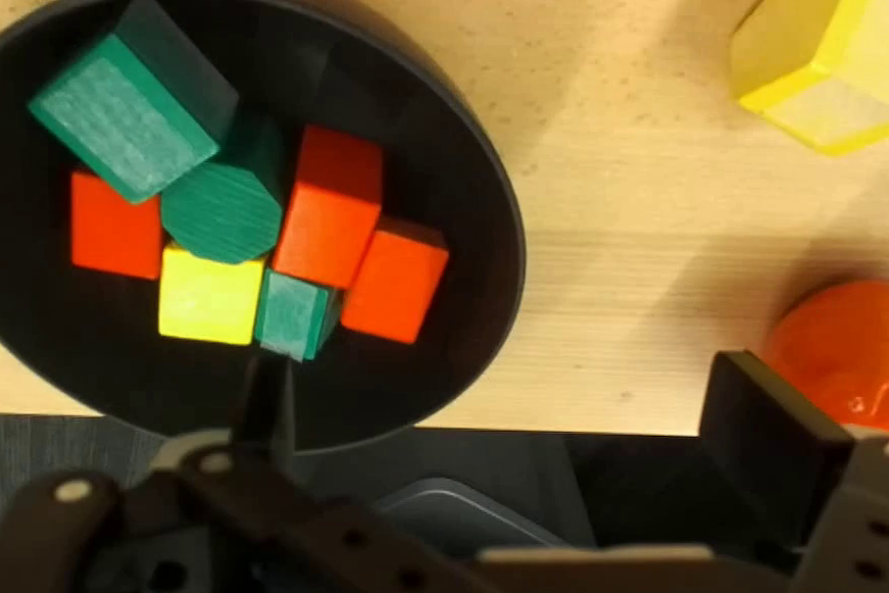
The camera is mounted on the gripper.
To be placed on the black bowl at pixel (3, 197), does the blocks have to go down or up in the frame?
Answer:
up
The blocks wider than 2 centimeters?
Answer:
yep
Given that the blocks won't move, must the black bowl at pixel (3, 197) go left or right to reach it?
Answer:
right
